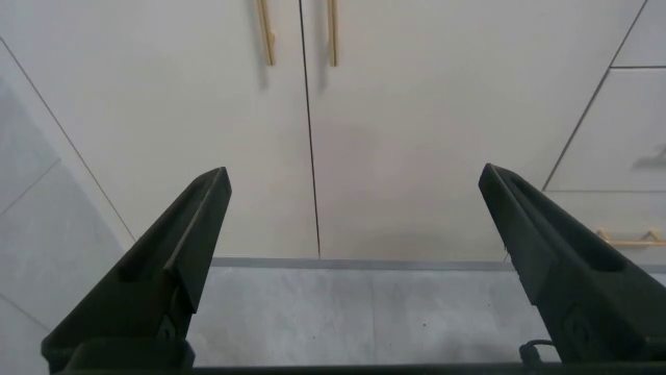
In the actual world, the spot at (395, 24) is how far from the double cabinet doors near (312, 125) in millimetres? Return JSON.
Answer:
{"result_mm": 184}
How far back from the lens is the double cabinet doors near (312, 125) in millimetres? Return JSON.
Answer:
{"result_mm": 526}
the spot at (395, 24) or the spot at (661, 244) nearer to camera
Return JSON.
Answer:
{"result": "spot at (395, 24)"}
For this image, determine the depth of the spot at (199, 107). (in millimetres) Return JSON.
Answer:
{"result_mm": 513}
